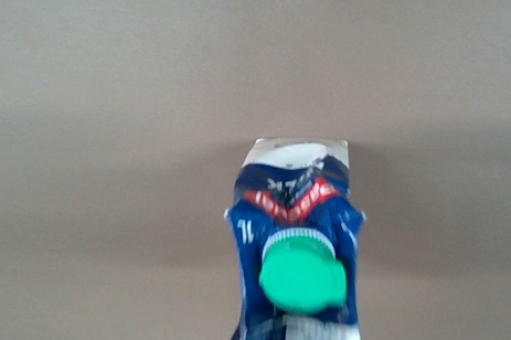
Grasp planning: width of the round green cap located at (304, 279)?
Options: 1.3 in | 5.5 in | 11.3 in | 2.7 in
1.3 in

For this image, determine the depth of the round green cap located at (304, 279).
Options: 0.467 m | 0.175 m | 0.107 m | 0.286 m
0.175 m

